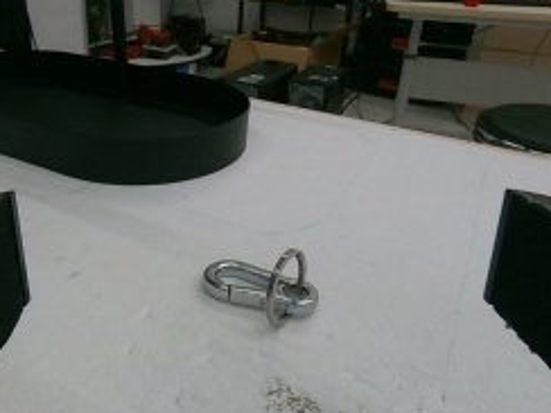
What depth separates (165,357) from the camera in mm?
170

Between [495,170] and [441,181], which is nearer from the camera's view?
[441,181]

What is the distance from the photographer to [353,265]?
233mm

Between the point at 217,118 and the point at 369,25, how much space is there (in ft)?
8.272

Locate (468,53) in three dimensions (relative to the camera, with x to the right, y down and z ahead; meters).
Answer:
(0.869, -0.703, 2.363)

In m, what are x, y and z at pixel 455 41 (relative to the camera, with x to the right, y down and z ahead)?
(0.841, -0.786, 2.449)

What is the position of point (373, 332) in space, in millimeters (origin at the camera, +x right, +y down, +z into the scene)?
(36, 48, 195)

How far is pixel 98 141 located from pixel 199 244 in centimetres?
9.3

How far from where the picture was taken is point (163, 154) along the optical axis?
0.917 ft

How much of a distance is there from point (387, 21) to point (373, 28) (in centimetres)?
7.4

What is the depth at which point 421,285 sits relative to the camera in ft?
0.736

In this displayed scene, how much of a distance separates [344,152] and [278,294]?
0.178 meters

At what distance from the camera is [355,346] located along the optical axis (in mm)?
187

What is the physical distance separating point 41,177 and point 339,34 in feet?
8.528

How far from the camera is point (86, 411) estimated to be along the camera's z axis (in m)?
0.146

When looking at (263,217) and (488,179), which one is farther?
(488,179)

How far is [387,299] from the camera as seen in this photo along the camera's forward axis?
0.700 ft

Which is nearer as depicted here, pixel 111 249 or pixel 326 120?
pixel 111 249

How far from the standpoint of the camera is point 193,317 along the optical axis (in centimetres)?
19.0

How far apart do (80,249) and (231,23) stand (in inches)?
130.90

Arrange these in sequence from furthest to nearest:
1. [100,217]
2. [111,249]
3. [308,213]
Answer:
[308,213]
[100,217]
[111,249]

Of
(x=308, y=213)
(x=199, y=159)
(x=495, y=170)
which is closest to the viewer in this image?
(x=308, y=213)

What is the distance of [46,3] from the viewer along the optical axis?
2143 mm
